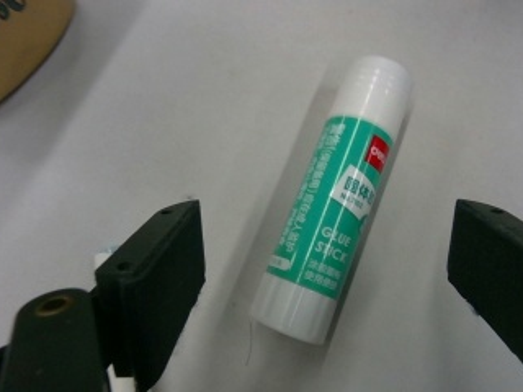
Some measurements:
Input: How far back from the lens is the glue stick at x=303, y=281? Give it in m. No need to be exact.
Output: about 0.10 m
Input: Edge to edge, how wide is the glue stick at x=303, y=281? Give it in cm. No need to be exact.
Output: about 2 cm
